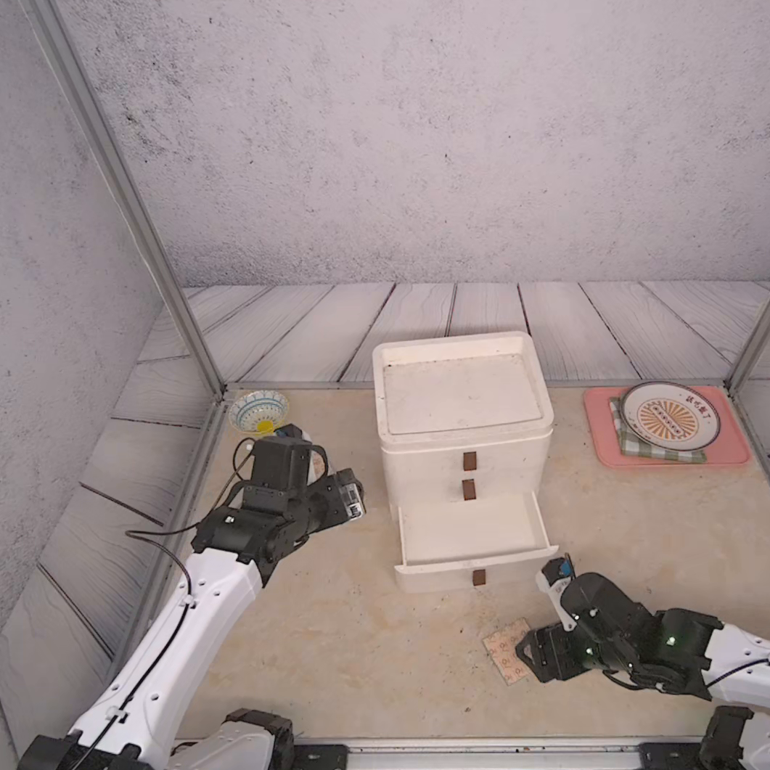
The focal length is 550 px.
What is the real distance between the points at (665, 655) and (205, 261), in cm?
100.1
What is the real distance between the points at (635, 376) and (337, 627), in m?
0.85
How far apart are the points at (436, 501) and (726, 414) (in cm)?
67.5
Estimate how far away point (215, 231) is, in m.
1.00
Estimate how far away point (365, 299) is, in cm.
111.2
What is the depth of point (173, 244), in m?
1.01
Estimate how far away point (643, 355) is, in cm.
122.1
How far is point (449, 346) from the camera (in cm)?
94.7
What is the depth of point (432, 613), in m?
0.90
